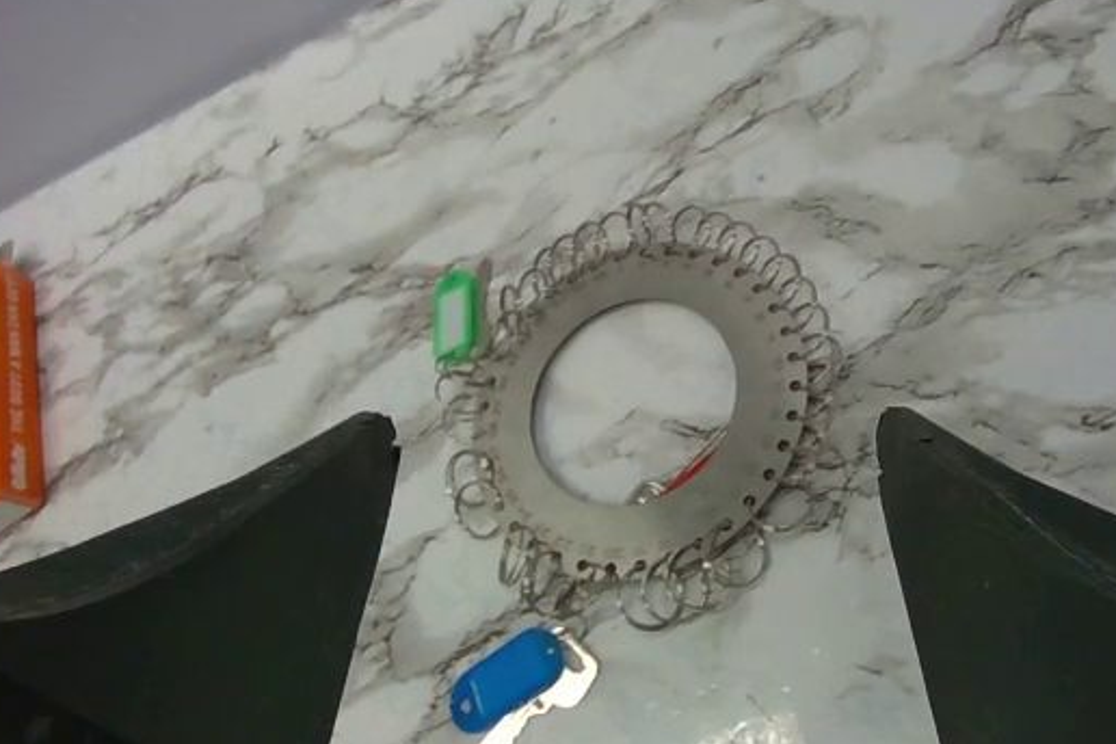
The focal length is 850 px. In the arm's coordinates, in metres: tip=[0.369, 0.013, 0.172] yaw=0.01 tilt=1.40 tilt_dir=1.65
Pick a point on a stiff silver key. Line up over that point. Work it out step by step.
Stiff silver key: at (580, 667)
Going straight down, the gripper lands at: (833, 601)
Offset right in the picture ≈ -0.090 m
Offset up in the picture ≈ -0.015 m
Picture right, in the arm's axes = (cos(yaw), sin(yaw)) = (cos(0.01), sin(0.01)) = (1.000, 0.010)
Picture up, in the arm's axes = (-sin(yaw), cos(yaw)) = (-0.010, 1.000)
Move = offset right × picture right + offset up × picture up = -0.090 × (1.000, 0.010) + (-0.015) × (-0.010, 1.000) = (-0.090, -0.016) m
Target = tip + move = (0.369, 0.013) + (-0.090, -0.016) = (0.279, -0.003) m
Length of the move = √((-0.090)² + (-0.016)²) = 0.091 m
Lined up to begin with (within 0.02 m)? 0.091 ≥ 0.02, so no
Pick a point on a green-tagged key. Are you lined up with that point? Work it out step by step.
Green-tagged key: at (455, 295)
Going straight down, the gripper lands at: (833, 601)
Offset right in the picture ≈ -0.157 m
Offset up in the picture ≈ 0.149 m
Picture right, in the arm's axes = (cos(yaw), sin(yaw)) = (cos(0.01), sin(0.01)) = (1.000, 0.010)
Picture up, in the arm's axes = (-sin(yaw), cos(yaw)) = (-0.010, 1.000)
Move = offset right × picture right + offset up × picture up = -0.157 × (1.000, 0.010) + 0.149 × (-0.010, 1.000) = (-0.158, 0.147) m
Target = tip + move = (0.369, 0.013) + (-0.158, 0.147) = (0.211, 0.160) m
Length of the move = √((-0.158)² + 0.147²) = 0.216 m
Lined up (within 0.02 m)? 0.216 ≥ 0.02, so no
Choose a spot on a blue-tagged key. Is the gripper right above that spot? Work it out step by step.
Blue-tagged key: at (522, 667)
Going straight down, the gripper lands at: (833, 601)
Offset right in the picture ≈ -0.111 m
Offset up in the picture ≈ -0.014 m
Picture right, in the arm's axes = (cos(yaw), sin(yaw)) = (cos(0.01), sin(0.01)) = (1.000, 0.010)
Picture up, in the arm's axes = (-sin(yaw), cos(yaw)) = (-0.010, 1.000)
Move = offset right × picture right + offset up × picture up = -0.111 × (1.000, 0.010) + (-0.014) × (-0.010, 1.000) = (-0.111, -0.015) m
Target = tip + move = (0.369, 0.013) + (-0.111, -0.015) = (0.258, -0.002) m
Length of the move = √((-0.111)² + (-0.015)²) = 0.112 m
Lined up (within 0.02 m)? 0.112 ≥ 0.02, so no
